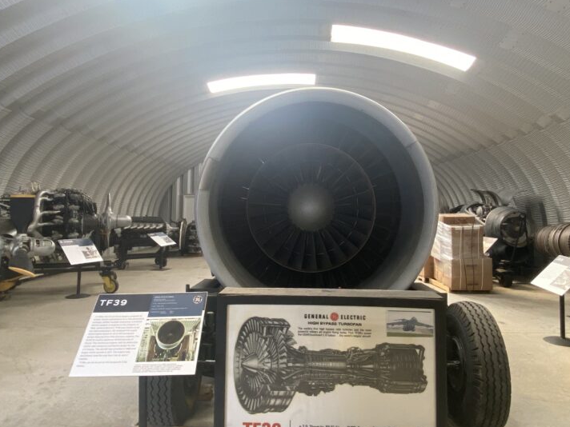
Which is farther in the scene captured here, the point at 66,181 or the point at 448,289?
the point at 66,181

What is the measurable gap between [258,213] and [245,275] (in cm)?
37

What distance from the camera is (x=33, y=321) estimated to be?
4787mm

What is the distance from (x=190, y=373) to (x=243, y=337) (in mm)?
267

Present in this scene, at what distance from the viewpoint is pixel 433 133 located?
994 cm

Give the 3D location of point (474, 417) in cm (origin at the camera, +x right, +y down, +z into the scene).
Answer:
(99, 106, 210)

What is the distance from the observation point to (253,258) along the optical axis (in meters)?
2.36

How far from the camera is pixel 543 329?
4.46 meters

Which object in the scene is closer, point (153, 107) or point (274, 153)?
point (274, 153)

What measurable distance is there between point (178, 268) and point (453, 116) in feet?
23.9

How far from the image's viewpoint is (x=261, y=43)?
6995 millimetres

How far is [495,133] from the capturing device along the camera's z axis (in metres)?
8.14

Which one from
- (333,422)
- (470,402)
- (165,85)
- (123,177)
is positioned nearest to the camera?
(333,422)

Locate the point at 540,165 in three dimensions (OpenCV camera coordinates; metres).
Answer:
(5.14, -0.98, 7.78)

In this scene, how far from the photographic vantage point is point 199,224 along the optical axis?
6.97 ft

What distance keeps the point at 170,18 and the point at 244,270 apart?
4994mm

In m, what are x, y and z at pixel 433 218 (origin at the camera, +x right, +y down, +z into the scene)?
(0.77, 0.02, 2.05)

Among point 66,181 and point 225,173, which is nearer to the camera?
point 225,173

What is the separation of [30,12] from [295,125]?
177 inches

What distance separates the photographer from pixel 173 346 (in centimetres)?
178

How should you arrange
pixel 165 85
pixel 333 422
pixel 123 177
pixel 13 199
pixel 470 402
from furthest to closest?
pixel 123 177 → pixel 165 85 → pixel 13 199 → pixel 470 402 → pixel 333 422

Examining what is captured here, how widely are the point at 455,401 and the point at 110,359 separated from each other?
185cm

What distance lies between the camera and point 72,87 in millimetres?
6664
